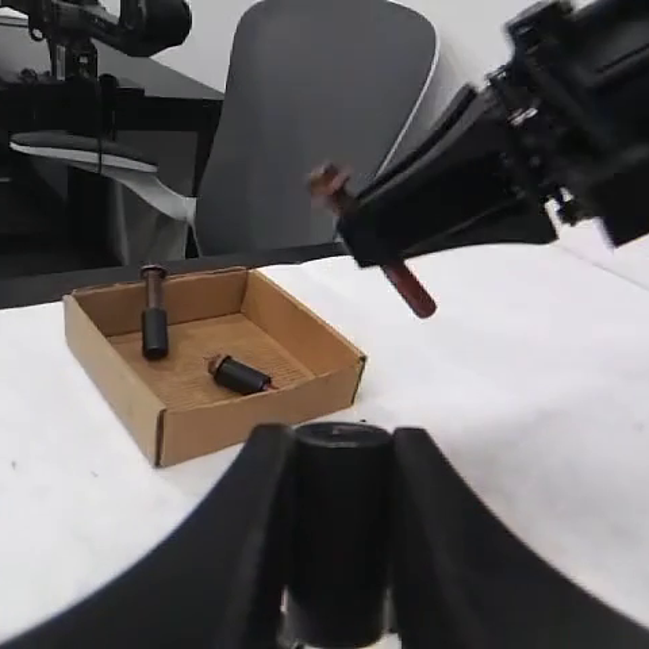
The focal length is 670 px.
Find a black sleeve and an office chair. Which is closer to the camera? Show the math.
Black sleeve: pixel (337, 529), depth ≈ 10.0 cm
Office chair: pixel (306, 122), depth ≈ 106.6 cm
Comparison: 10.0 < 106.6
Closer to the camera: black sleeve
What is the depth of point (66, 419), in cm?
40.1
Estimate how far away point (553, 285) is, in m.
0.759
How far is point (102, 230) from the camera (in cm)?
211.0
